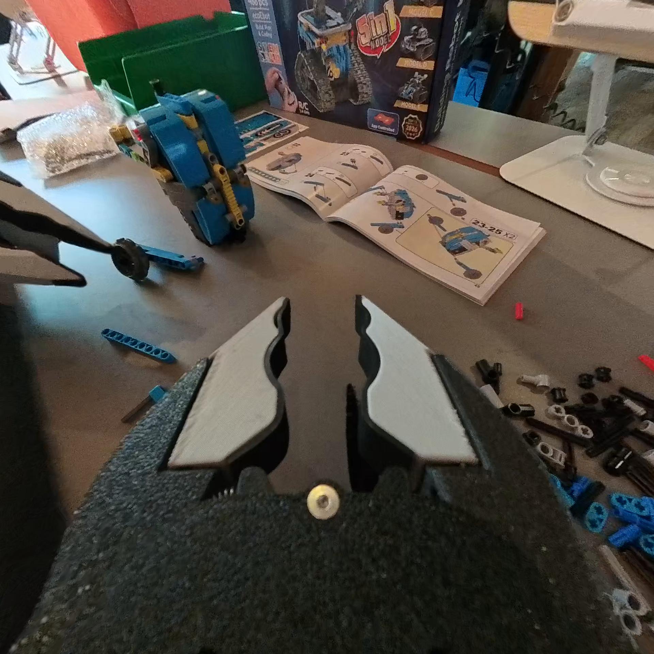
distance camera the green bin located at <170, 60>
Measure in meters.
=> I'd say 0.407 meters.
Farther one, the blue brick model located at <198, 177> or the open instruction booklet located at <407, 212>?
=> I'd go with the open instruction booklet.
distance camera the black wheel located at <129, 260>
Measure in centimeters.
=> 25.9 centimeters.
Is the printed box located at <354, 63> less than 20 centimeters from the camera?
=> Nope
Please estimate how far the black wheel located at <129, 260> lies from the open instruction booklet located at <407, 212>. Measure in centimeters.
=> Approximately 27.9 centimeters.
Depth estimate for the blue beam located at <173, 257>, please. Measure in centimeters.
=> About 26.8 centimeters.
